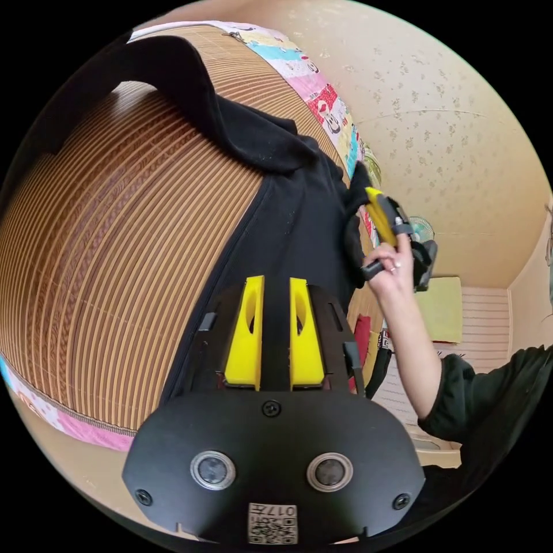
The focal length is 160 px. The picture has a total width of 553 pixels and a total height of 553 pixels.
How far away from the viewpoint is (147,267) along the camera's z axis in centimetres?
13.9

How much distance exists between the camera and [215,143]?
0.18 metres

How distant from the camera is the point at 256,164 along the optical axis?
21.9 centimetres

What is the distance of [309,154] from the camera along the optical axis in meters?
0.27

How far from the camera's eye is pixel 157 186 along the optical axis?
135 mm

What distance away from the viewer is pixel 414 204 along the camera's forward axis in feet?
3.94

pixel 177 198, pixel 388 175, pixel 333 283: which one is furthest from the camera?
pixel 388 175

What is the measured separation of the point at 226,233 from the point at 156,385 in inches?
8.47

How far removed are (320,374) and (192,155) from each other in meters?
0.26

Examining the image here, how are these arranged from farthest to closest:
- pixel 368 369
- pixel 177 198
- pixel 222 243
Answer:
pixel 368 369 > pixel 222 243 > pixel 177 198

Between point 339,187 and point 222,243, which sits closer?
point 222,243

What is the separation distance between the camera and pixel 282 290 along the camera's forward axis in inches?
10.70

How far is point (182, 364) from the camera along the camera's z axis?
0.495ft

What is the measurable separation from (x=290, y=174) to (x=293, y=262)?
17.5 centimetres

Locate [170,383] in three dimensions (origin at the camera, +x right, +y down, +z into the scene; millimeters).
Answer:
(-126, 117, 140)

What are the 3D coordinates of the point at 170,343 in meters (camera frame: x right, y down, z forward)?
(-0.127, 0.071, 0.156)

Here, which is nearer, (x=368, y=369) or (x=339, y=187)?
(x=339, y=187)

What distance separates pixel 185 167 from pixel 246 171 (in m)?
0.10

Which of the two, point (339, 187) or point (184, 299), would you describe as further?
point (339, 187)

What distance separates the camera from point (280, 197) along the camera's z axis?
0.854ft

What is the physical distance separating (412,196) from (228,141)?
1807 millimetres

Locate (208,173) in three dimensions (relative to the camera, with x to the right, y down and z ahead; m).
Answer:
(-0.095, -0.147, 0.179)

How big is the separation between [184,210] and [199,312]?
122mm
